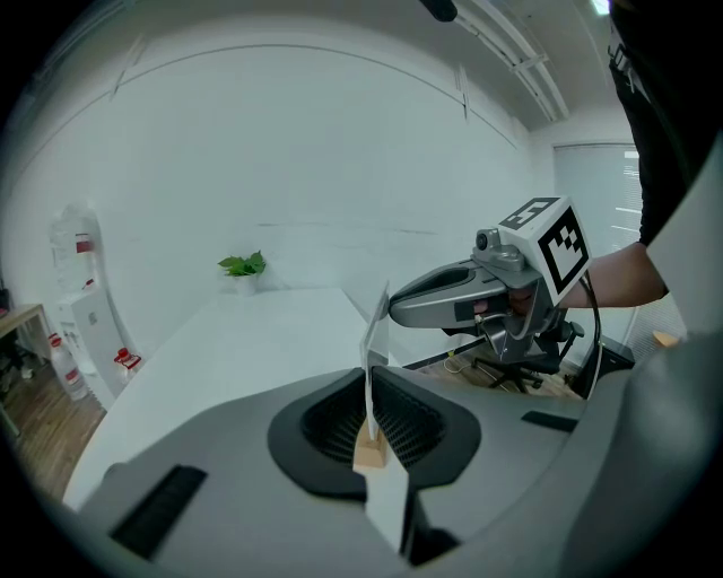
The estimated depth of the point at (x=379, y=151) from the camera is sixty-four centimetres.
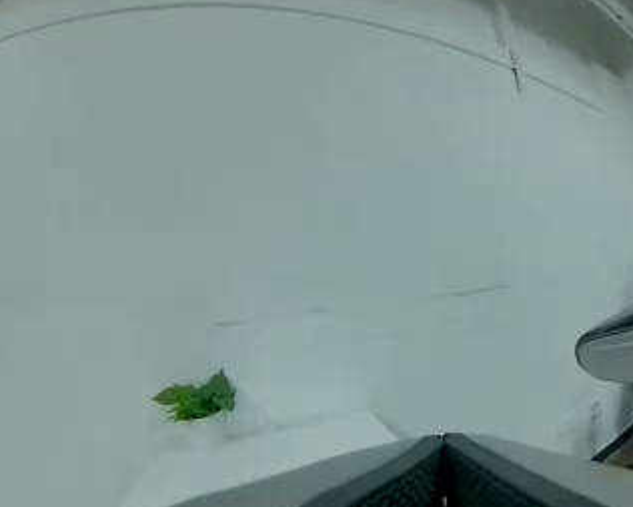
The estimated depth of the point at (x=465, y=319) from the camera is eighty centimetres.
